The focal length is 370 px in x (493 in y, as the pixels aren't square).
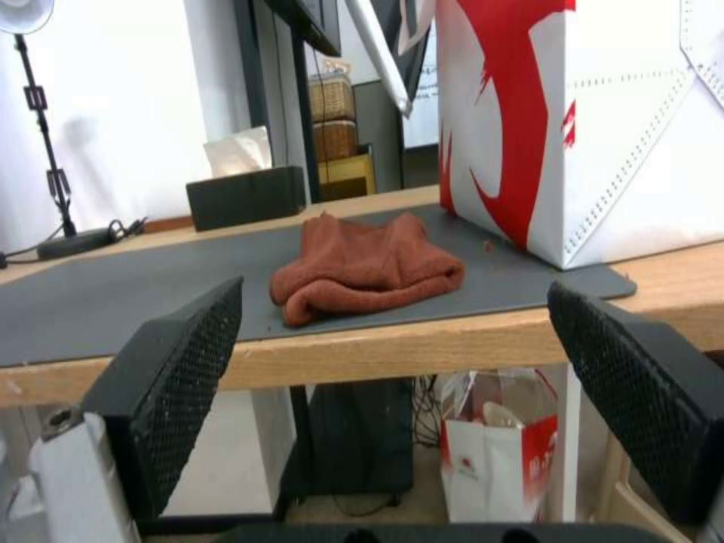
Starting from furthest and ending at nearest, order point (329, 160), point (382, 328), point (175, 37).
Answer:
1. point (329, 160)
2. point (175, 37)
3. point (382, 328)

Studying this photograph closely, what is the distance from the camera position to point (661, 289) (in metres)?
0.210

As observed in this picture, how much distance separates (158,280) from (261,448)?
0.693 metres

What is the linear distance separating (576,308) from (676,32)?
8.81 inches

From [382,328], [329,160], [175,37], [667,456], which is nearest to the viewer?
[667,456]

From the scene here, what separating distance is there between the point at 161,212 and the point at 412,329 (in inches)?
36.28

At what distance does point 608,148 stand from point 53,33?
120.0 centimetres

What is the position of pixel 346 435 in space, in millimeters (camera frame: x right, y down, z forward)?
(-50, 406, 1216)

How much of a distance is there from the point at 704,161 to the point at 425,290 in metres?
0.200

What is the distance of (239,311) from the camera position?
116mm

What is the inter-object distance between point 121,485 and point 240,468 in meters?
1.062

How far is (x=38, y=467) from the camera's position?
0.202ft

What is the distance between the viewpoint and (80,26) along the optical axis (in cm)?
89.3

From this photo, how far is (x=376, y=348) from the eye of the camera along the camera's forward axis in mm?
218

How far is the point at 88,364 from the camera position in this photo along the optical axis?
240 mm

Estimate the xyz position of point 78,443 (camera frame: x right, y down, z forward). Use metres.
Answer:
(-0.049, 0.022, 0.063)

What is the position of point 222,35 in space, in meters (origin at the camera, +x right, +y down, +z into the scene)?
(-0.378, -0.482, 0.991)

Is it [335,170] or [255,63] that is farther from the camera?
[335,170]

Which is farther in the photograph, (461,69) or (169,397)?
(461,69)

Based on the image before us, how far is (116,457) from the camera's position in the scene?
0.226 ft

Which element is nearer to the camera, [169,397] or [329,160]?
[169,397]

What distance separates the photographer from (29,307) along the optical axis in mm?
400

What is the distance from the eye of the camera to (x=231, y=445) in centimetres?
100.6
